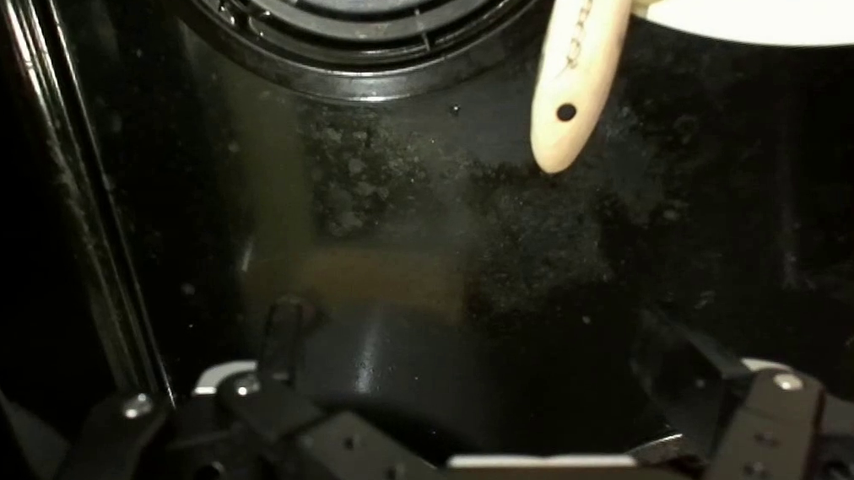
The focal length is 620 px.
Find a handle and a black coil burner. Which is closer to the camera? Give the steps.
Handle: pixel (592, 6), depth ~ 17.8 cm
Black coil burner: pixel (371, 29), depth ~ 26.8 cm
Depths: 17.8 < 26.8
Closer to the camera: handle
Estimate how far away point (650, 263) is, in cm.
30.6
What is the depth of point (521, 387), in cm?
36.1
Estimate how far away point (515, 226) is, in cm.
31.2
